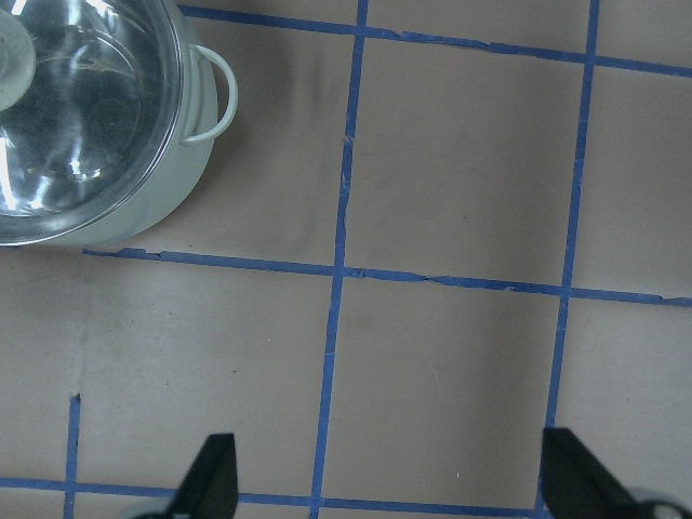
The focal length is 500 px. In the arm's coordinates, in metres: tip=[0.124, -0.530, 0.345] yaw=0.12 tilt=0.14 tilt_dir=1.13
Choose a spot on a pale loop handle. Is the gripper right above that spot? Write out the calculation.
Pale loop handle: pixel (202, 51)
Going straight down, the gripper lands at: (338, 324)
Gap right in the picture ≈ -0.102 m
Gap up in the picture ≈ 0.216 m
Picture right, in the arm's axes = (cos(yaw), sin(yaw)) = (cos(0.12), sin(0.12)) = (0.993, 0.120)
Picture up, in the arm's axes = (-sin(yaw), cos(yaw)) = (-0.120, 0.993)
Move = gap right × picture right + gap up × picture up = -0.102 × (0.993, 0.120) + 0.216 × (-0.120, 0.993) = (-0.127, 0.202) m
Goal = tip + move = (0.124, -0.530) + (-0.127, 0.202) = (-0.003, -0.328) m
Distance to move = √((-0.127)² + 0.202²) = 0.239 m
Lined up (within 0.02 m)? 0.239 ≥ 0.02, so no
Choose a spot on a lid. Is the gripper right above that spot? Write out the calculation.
Lid: pixel (90, 67)
Going straight down, the gripper lands at: (338, 324)
Gap right in the picture ≈ -0.196 m
Gap up in the picture ≈ 0.216 m
Picture right, in the arm's axes = (cos(yaw), sin(yaw)) = (cos(0.12), sin(0.12)) = (0.993, 0.120)
Picture up, in the arm's axes = (-sin(yaw), cos(yaw)) = (-0.120, 0.993)
Move = gap right × picture right + gap up × picture up = -0.196 × (0.993, 0.120) + 0.216 × (-0.120, 0.993) = (-0.221, 0.191) m
Goal = tip + move = (0.124, -0.530) + (-0.221, 0.191) = (-0.097, -0.339) m
Distance to move = √((-0.221)² + 0.191²) = 0.292 m
Lined up (within 0.02 m)? 0.292 ≥ 0.02, so no
